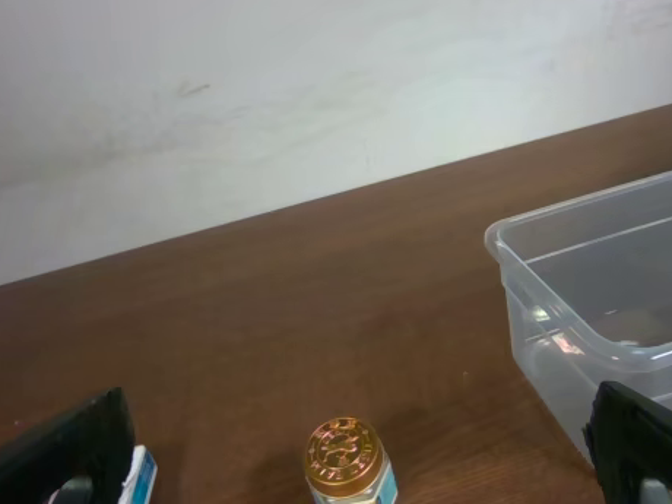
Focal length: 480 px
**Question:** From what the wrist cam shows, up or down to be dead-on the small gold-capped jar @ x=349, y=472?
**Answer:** Down

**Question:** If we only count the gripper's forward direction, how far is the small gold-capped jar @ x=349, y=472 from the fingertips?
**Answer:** About 0.077 m

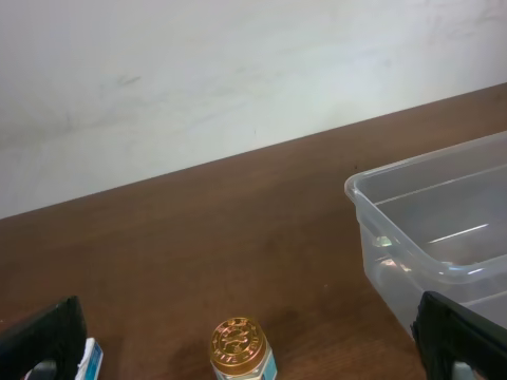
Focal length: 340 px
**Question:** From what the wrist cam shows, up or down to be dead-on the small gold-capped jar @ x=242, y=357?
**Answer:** Down

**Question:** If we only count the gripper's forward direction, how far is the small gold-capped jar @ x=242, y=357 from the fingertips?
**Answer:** About 0.077 m

